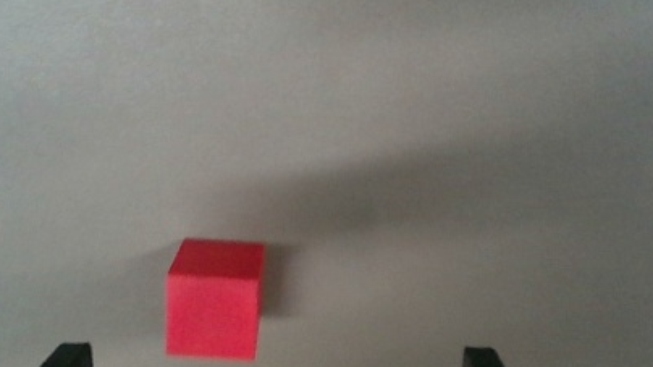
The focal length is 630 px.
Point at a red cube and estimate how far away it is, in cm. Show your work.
Position in the image: (214, 275)
Edges: (209, 356), (217, 241)
Span in the image = √((217 − 209)² + (356 − 241)²) = 115 px
Real span ≈ 4.4 cm
Depth = focal length × real span ÷ span in the image = 630 × 4.4 ÷ 115 = 24.1 cm
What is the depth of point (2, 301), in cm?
26.2
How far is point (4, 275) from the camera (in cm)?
26.0
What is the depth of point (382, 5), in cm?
23.3
